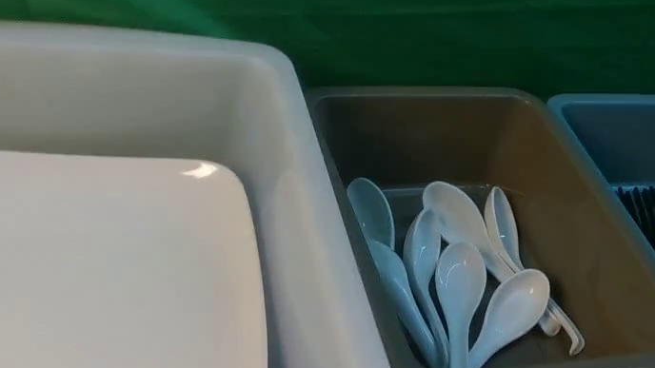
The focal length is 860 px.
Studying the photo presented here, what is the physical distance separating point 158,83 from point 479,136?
283 millimetres

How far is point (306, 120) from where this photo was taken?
56.3cm

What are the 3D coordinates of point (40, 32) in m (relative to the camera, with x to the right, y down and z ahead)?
(-0.176, -0.093, 0.561)

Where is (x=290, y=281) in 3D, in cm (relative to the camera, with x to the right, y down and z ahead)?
(-2.3, 6.1, 53.5)

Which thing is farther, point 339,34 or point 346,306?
point 339,34

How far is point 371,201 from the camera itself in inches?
26.70

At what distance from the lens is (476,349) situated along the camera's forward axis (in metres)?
0.60

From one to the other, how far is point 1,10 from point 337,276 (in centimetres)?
27.1

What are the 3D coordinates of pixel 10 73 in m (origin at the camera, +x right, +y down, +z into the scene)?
(-0.194, -0.068, 0.561)

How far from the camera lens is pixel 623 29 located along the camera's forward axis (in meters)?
0.71

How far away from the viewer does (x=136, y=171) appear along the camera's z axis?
61.8 cm

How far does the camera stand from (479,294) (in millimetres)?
632

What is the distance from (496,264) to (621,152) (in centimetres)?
20.7

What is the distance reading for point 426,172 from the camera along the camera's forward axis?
742 millimetres

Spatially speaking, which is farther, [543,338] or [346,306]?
[543,338]

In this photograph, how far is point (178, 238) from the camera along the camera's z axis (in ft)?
1.92

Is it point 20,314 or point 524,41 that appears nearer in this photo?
point 20,314

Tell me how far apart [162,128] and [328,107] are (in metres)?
0.13

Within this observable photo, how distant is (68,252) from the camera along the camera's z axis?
0.56 m

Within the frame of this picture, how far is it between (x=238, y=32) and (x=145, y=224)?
14.8cm
